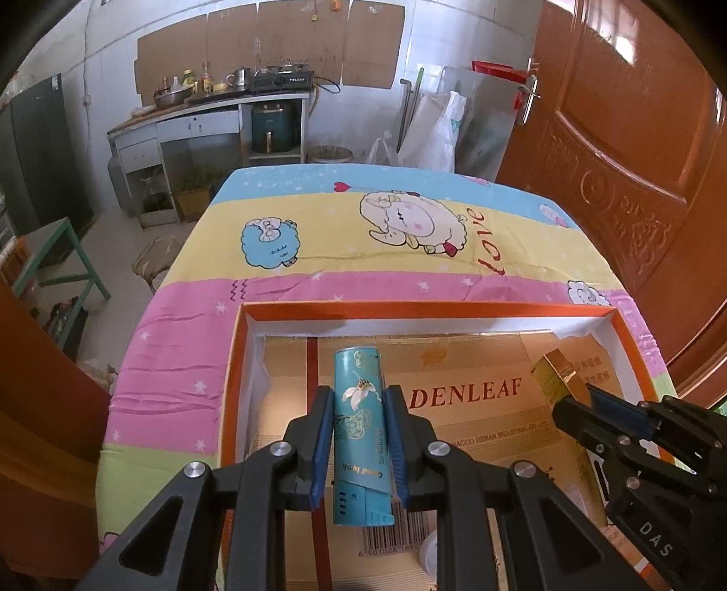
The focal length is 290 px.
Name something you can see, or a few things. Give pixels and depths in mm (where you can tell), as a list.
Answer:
- teal cylindrical tube [361,428]: 101 mm
- brown door [642,182]
- cartoon sheep cloth [364,228]: 257 mm
- gold box [556,372]: 126 mm
- orange-rimmed box [410,310]: 158 mm

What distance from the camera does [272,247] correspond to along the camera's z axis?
22.9 centimetres

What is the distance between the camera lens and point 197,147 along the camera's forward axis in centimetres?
136.9

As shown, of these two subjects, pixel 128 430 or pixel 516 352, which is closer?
pixel 128 430

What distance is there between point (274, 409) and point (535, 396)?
161 mm

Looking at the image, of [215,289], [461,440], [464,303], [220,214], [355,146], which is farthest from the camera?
[355,146]

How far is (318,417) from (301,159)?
5.207 ft

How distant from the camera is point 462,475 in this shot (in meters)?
0.062

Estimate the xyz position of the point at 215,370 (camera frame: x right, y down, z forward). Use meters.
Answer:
(-0.088, 0.042, 0.148)

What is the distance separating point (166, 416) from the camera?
12.2cm

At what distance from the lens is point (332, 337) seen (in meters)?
0.168

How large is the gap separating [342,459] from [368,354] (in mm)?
50

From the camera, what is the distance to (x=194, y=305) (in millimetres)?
178

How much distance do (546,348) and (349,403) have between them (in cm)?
16.0

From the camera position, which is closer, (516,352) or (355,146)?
(516,352)

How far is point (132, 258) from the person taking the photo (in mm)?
1267

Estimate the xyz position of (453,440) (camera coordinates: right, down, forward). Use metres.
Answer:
(0.048, 0.075, 0.131)

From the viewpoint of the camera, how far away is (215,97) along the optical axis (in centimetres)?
106.2
